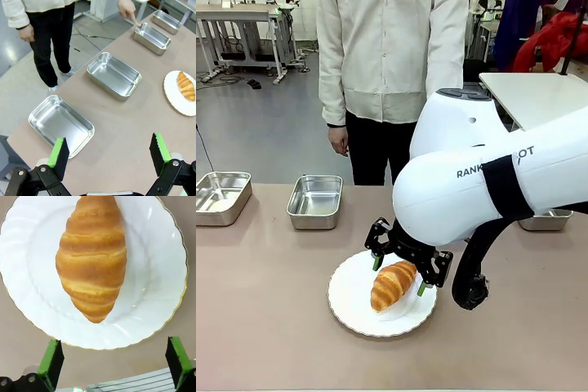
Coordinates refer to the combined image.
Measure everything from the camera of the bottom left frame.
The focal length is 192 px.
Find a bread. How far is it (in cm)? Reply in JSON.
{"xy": [92, 252], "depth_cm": 15.7}
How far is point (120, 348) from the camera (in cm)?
27.1
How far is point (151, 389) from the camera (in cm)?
54.3
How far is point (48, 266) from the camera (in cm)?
21.7
